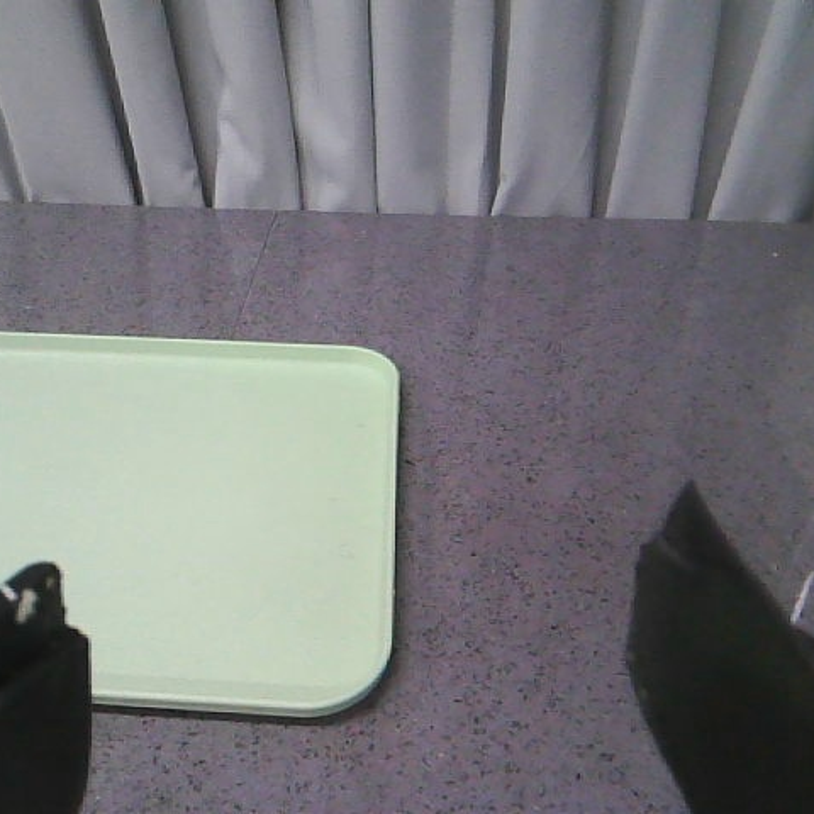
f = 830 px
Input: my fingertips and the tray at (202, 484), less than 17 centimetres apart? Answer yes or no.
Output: No
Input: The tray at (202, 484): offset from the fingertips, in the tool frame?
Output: Left by 7.5 centimetres / down by 13.1 centimetres / forward by 29.5 centimetres
